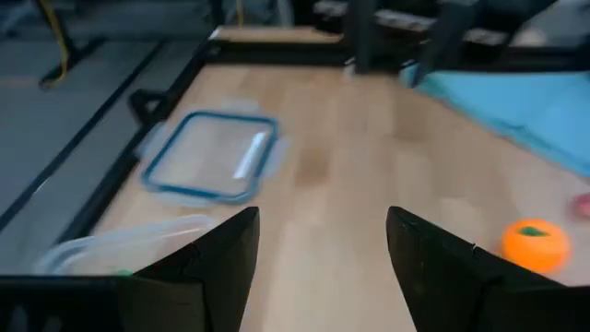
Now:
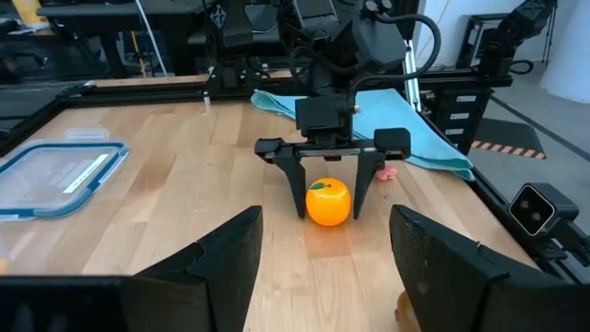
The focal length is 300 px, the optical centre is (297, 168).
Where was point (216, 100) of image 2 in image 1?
[357, 71]
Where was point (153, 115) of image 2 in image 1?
[294, 83]
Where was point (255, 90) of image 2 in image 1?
[406, 63]
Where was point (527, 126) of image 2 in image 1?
out of view
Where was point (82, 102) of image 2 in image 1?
[220, 60]
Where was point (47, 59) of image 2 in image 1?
out of view
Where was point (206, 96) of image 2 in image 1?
[348, 65]
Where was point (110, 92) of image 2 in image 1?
[244, 49]
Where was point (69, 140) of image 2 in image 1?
[222, 110]
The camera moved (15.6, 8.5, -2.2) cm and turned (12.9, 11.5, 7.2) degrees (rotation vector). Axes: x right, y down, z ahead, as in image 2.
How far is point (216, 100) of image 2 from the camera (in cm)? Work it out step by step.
Same point in image 1: (357, 71)
Lens distortion: small
With the camera's turn undone = (357, 71) rotated by (-12.9, -11.5, -7.2) degrees = (287, 140)
Disparity in x = 287 - 216 = 71 px
Pixels from centre = 287 - 297 = -10 px
Depth = (focal length * move right - pixels from centre * move ahead) / disparity = (300 * 15.6 - (-10) * (-2.2)) / 71 = (4680 - 22) / 71 = 4658 / 71 = 65.6 cm
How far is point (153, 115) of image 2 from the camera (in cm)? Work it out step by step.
Same point in image 1: (294, 83)
Lens distortion: small
With the camera's turn undone = (294, 83) rotated by (-12.9, -11.5, -7.2) degrees = (228, 156)
Disparity in x = 228 - 153 = 75 px
Pixels from centre = 228 - 297 = -69 px
Depth = (focal length * move right - pixels from centre * move ahead) / disparity = (300 * 15.6 - (-69) * (-2.2)) / 75 = (4680 - 151.8) / 75 = 4528.2 / 75 = 60.4 cm
